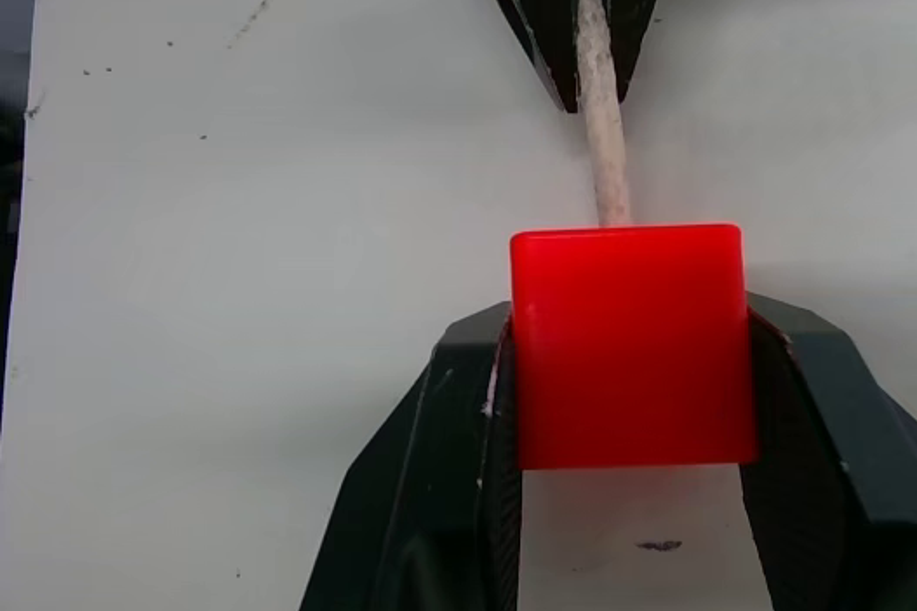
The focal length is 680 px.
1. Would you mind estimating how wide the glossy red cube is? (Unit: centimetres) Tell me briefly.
About 2.8 cm.
